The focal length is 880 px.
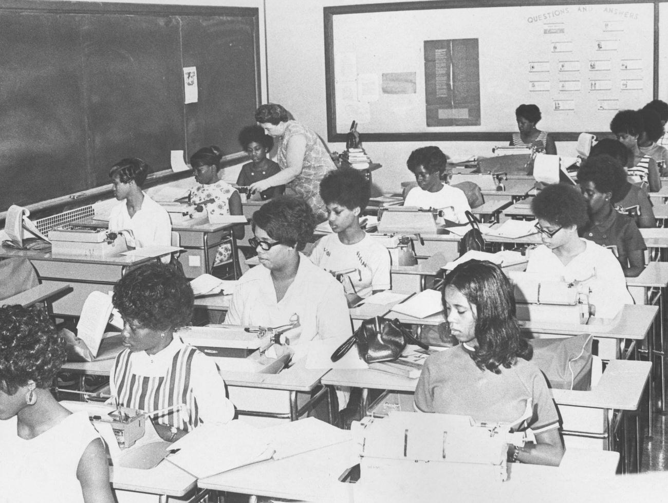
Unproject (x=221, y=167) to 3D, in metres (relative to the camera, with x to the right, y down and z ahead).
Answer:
(-1.00, -0.75, 7.78)

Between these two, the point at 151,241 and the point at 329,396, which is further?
the point at 151,241

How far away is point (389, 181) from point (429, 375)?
6562 millimetres

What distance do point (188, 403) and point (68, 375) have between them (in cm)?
217

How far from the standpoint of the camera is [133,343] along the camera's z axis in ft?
9.04

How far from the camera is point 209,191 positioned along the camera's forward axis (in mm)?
6250

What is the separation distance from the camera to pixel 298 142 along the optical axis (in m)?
6.19

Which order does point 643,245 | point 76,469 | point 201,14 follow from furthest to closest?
point 201,14 → point 643,245 → point 76,469

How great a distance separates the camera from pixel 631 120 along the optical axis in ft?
22.7

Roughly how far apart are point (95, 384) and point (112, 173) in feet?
4.36

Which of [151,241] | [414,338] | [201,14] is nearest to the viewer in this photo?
[414,338]

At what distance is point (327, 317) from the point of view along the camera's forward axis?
136 inches

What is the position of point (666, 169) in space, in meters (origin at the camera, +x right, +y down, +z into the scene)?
(2.69, -0.66, 7.11)

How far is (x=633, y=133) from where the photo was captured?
6.93 metres

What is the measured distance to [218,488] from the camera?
2.34 meters

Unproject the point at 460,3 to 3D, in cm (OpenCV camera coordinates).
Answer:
(122, -239, 842)

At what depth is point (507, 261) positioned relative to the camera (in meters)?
4.48

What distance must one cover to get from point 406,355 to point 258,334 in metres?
0.57

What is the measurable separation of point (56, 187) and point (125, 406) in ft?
11.1

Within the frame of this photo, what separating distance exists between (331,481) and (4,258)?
11.1 ft

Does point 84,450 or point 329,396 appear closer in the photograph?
point 84,450

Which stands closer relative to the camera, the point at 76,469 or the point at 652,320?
the point at 76,469

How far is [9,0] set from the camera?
5.42m
